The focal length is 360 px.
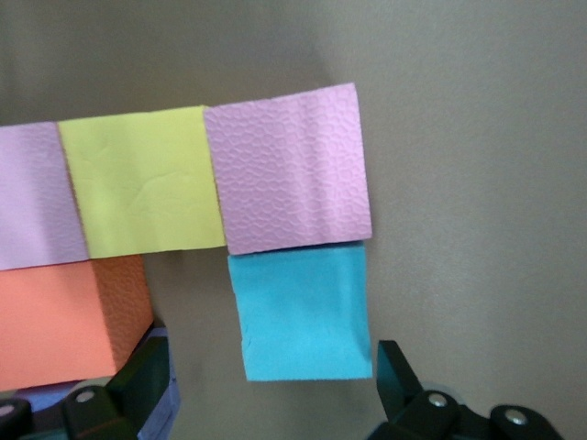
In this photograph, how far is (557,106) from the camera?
18.0 centimetres

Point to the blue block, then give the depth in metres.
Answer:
(304, 313), 0.150 metres

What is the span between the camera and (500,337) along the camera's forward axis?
209mm

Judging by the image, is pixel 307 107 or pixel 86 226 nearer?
pixel 307 107

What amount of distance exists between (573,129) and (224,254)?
200 mm

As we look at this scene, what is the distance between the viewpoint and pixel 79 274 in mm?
157

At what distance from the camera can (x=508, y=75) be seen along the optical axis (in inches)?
7.05

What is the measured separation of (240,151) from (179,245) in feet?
0.159

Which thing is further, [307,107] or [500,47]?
[500,47]

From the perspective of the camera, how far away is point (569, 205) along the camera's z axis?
0.621 feet

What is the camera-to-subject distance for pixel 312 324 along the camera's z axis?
150 millimetres

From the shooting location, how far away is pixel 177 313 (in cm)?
22.4

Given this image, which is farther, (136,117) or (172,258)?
(172,258)

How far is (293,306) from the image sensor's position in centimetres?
15.0

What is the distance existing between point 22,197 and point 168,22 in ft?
0.377

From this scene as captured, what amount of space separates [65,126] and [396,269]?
0.581 feet

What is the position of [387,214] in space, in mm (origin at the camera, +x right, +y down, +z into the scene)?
(51, -6, 200)

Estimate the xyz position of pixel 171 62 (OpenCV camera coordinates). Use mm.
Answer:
(-68, -88, 193)
